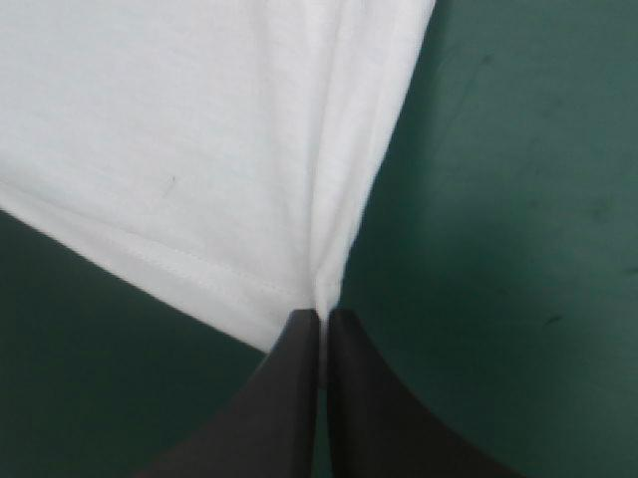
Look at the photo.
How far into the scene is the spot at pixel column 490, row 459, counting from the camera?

~0.064 m

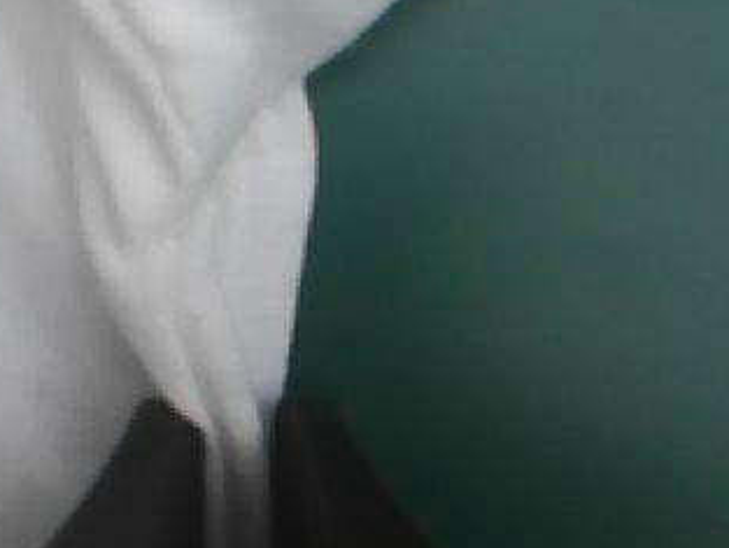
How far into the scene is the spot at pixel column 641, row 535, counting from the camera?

~0.126 m

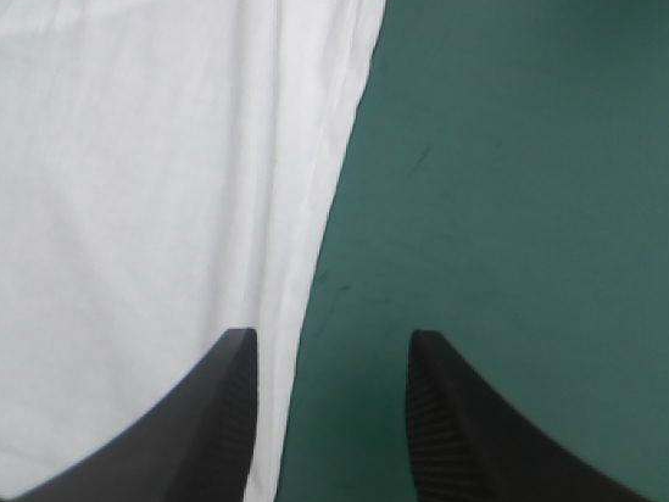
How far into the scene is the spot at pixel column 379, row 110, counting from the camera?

~0.317 m

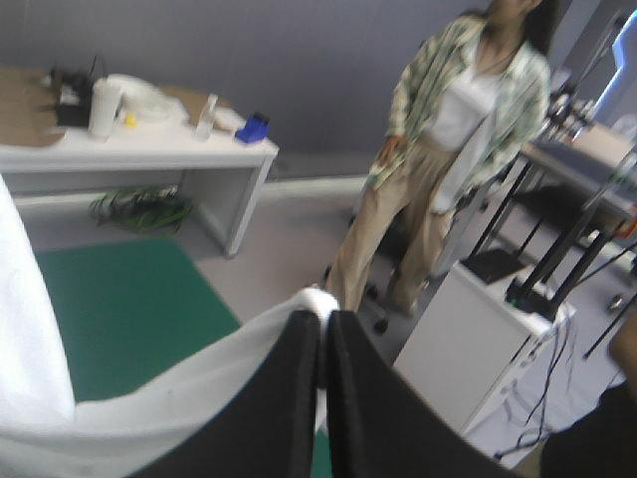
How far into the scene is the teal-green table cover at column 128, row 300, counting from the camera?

~0.878 m

